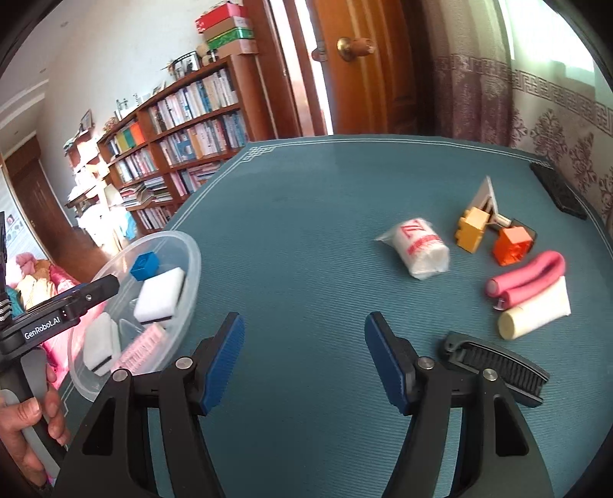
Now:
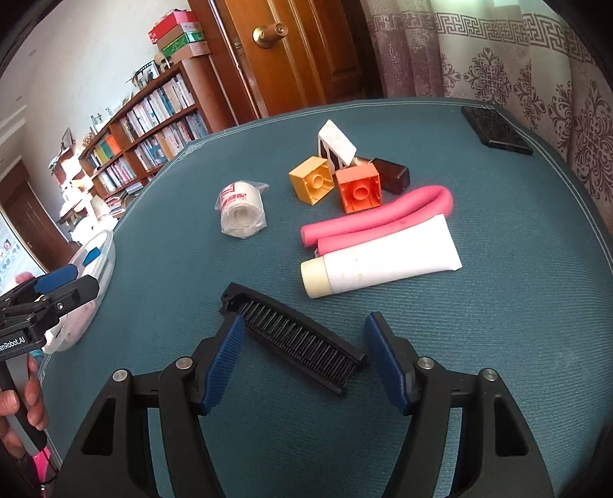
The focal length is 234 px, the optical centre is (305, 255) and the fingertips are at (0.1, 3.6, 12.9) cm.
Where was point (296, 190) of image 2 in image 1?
[460, 237]
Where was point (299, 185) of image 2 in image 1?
[468, 234]
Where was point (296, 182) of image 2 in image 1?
[467, 231]
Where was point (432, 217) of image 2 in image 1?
[559, 277]
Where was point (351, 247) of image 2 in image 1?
[529, 299]
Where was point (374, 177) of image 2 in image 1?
[528, 241]
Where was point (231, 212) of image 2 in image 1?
[433, 255]
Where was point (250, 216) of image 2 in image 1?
[442, 260]
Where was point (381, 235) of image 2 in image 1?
[539, 289]
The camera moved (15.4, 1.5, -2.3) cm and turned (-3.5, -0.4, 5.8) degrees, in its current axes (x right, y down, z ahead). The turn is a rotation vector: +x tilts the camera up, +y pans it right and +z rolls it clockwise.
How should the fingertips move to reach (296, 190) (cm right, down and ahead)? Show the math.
Same point in image 1: (460, 237)
Lens distortion: too large to triangulate
Depth: about 20.4 cm
Right of the camera = (x - centre x) * depth / focal length = (296 - 305) * 20.4 / 234 = -0.8 cm
Down from the camera = (y - centre y) * depth / focal length = (190 - 255) * 20.4 / 234 = -5.7 cm
Offset = (right, down, depth) - fingertips = (-0.8, -5.7, 20.4) - (0.1, 3.6, 12.9) = (-0.9, -9.3, 7.5) cm
Would the fingertips close on that exact spot? no
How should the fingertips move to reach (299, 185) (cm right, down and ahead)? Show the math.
Same point in image 1: (468, 234)
Lens distortion: too large to triangulate
Depth: about 19.6 cm
Right of the camera = (x - centre x) * depth / focal length = (299 - 305) * 19.6 / 234 = -0.5 cm
Down from the camera = (y - centre y) * depth / focal length = (185 - 255) * 19.6 / 234 = -5.9 cm
Offset = (right, down, depth) - fingertips = (-0.5, -5.9, 19.6) - (0.1, 3.6, 12.9) = (-0.6, -9.5, 6.7) cm
Would the fingertips close on that exact spot? no
